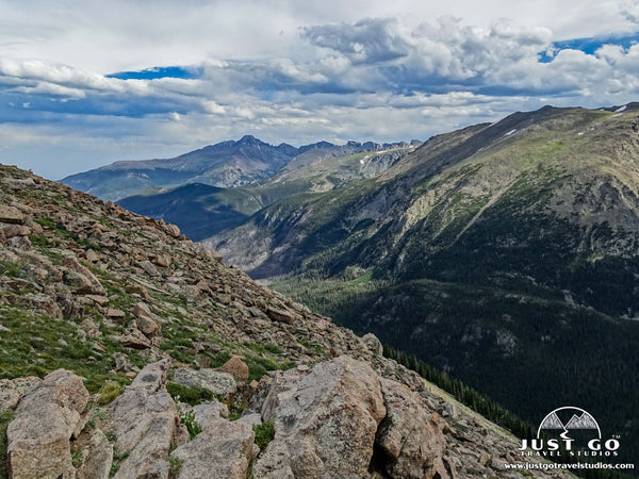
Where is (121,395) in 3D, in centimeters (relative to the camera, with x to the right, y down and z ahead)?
(-976, 771, 1997)

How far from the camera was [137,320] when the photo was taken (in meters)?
32.4

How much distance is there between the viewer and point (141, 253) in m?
49.0

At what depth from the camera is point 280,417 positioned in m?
19.6

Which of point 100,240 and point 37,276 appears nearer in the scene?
point 37,276

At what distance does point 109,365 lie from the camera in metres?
25.8

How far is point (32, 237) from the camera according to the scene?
4044 centimetres

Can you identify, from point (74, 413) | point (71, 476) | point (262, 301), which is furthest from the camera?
point (262, 301)

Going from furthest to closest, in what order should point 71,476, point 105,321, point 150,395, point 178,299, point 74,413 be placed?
point 178,299 → point 105,321 → point 150,395 → point 74,413 → point 71,476

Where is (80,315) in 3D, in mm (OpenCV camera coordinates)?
(-17981, 5727, 30391)

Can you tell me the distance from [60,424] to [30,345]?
12416mm

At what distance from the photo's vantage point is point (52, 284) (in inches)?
1249

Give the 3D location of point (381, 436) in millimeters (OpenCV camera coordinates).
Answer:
(2982, 9457, 19344)

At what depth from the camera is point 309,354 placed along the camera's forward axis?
141 ft

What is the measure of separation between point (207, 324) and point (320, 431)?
79.1ft

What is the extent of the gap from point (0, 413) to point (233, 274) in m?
44.7

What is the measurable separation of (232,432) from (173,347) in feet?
52.6

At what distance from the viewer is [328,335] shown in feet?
167

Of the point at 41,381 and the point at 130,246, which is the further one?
the point at 130,246

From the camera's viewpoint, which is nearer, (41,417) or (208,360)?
(41,417)

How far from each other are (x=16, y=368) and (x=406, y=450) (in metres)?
20.3

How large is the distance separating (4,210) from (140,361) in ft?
82.7

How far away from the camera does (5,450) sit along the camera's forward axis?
1371cm
